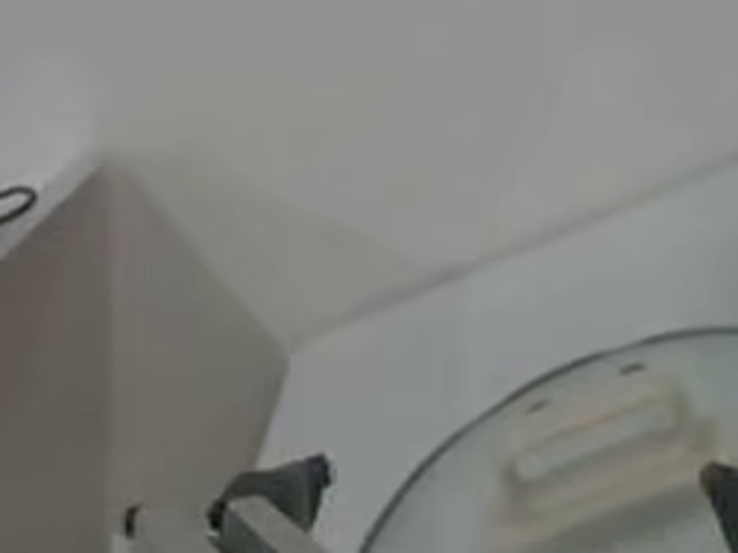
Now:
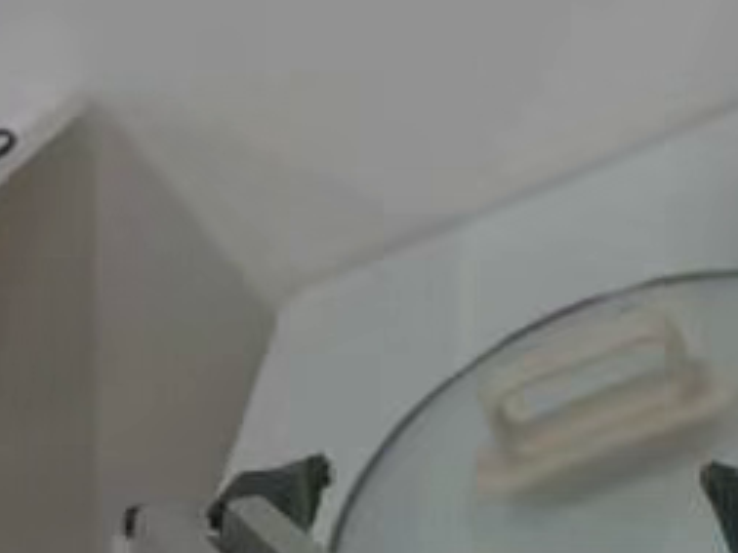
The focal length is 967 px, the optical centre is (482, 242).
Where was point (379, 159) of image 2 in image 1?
[390, 211]
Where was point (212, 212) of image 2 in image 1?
[225, 262]
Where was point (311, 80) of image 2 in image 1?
[324, 134]
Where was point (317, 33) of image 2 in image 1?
[330, 89]
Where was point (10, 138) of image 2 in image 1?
[30, 196]
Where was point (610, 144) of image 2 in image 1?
[617, 196]
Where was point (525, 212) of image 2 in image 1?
[533, 263]
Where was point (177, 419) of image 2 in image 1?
[188, 466]
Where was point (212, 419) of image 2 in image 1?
[223, 466]
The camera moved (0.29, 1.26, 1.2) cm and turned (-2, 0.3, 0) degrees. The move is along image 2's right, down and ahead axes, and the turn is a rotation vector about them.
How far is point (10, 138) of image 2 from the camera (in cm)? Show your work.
Same point in image 1: (30, 196)
Lens distortion: small
With the camera's turn undone = (30, 196) rotated by (2, -0.3, 0) degrees = (23, 162)
Disparity in y = 162 - 138 = 24 px
Pixels from centre = 162 - 242 = -80 px
Depth = (focal length · move down - pixels from centre · move ahead) / disparity = (967 · 1.26 - (-80) · 1.2) / 24 = (1218.42 - (-96)) / 24 = 1314.42 / 24 = 54.8 cm
